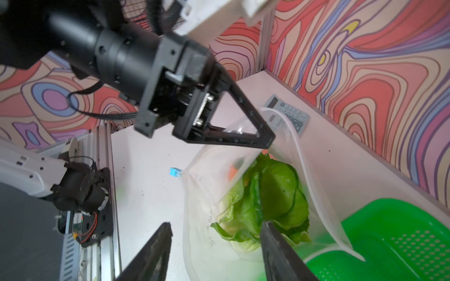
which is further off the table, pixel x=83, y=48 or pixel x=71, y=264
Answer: pixel x=83, y=48
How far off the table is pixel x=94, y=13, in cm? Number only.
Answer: 39.3
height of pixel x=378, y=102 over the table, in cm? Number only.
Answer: 10.1
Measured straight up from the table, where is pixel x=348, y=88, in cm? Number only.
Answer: 9.4
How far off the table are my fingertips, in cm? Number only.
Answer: 31.8
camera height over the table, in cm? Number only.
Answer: 42.3
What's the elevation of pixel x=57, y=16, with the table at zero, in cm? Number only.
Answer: 39.4
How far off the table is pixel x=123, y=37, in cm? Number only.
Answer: 38.0
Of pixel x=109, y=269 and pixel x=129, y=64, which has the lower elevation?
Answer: pixel x=109, y=269
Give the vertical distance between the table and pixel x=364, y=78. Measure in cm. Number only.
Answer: 13.7
